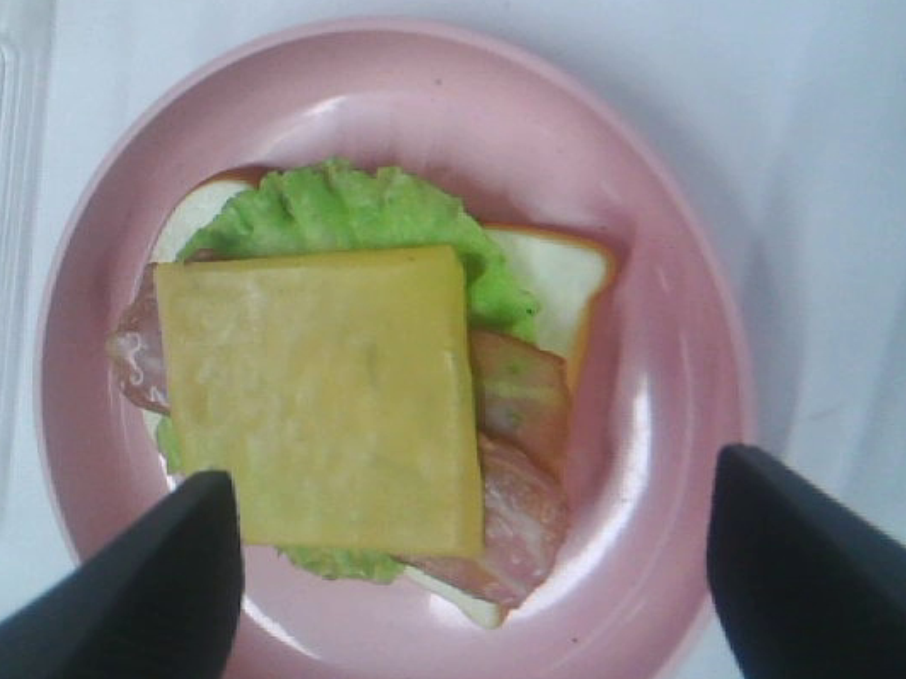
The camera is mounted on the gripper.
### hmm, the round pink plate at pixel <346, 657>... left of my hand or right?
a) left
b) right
a

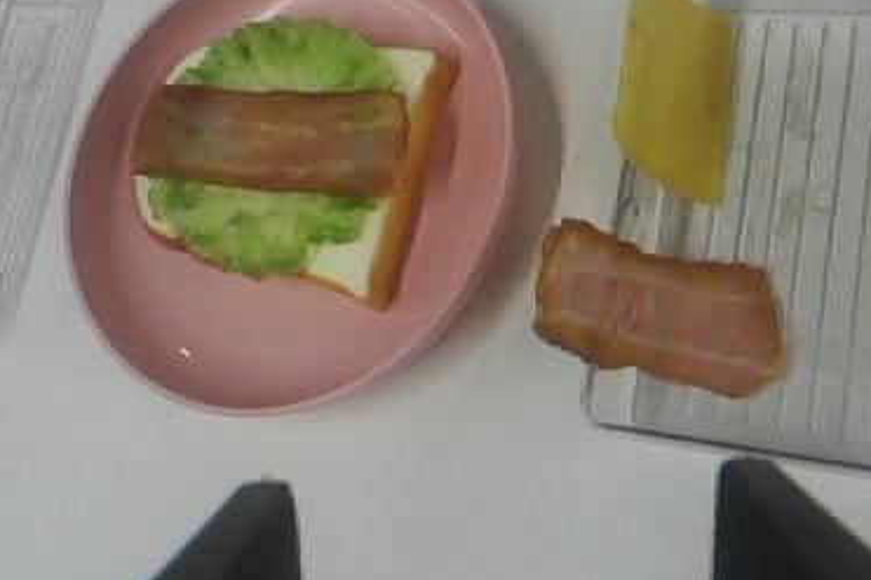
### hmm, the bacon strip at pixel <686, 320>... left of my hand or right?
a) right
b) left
a

